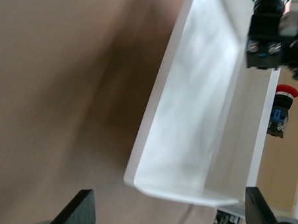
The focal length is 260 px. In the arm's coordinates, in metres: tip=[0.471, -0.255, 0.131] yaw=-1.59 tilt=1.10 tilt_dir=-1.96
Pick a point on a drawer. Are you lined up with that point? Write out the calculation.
Drawer: at (198, 101)
Going straight down, the gripper lands at: (35, 138)
Offset right in the picture ≈ 0.175 m
Offset up in the picture ≈ -0.020 m (measured parallel to the ground, though from here the point appears above the landing spot)
Picture right, in the arm's axes = (cos(yaw), sin(yaw)) = (cos(-1.59), sin(-1.59)) = (-0.019, -1.000)
Picture up, in the arm's axes = (-sin(yaw), cos(yaw)) = (1.000, -0.019)
Move = offset right · picture right + offset up · picture up = 0.175 · (-0.019, -1.000) + (-0.020) · (1.000, -0.019) = (-0.023, -0.175) m
Goal = tip + move = (0.471, -0.255) + (-0.023, -0.175) = (0.448, -0.430) m
Length of the move = √((-0.023)² + (-0.175)²) = 0.177 m
Lined up (within 0.02 m)? 0.177 ≥ 0.02, so no
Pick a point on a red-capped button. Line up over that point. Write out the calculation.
Red-capped button: at (282, 108)
Going straight down, the gripper lands at: (35, 138)
Offset right in the picture ≈ 0.261 m
Offset up in the picture ≈ -0.049 m (measured parallel to the ground, though from here the point appears above the landing spot)
Picture right, in the arm's axes = (cos(yaw), sin(yaw)) = (cos(-1.59), sin(-1.59)) = (-0.019, -1.000)
Picture up, in the arm's axes = (-sin(yaw), cos(yaw)) = (1.000, -0.019)
Move = offset right · picture right + offset up · picture up = 0.261 · (-0.019, -1.000) + (-0.049) · (1.000, -0.019) = (-0.054, -0.260) m
Goal = tip + move = (0.471, -0.255) + (-0.054, -0.260) = (0.417, -0.515) m
Length of the move = √((-0.054)² + (-0.260)²) = 0.266 m
Already lined up (within 0.02 m)? 0.266 ≥ 0.02, so no
